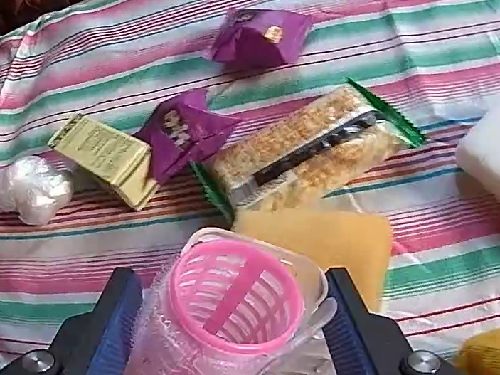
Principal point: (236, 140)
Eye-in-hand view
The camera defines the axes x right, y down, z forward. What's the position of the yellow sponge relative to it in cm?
(4.2, 3.3, 17.3)
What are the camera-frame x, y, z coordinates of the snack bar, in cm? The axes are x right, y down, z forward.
(4.1, -0.4, 21.7)
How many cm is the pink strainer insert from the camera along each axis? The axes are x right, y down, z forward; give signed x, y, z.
(0.1, 4.4, 11.6)
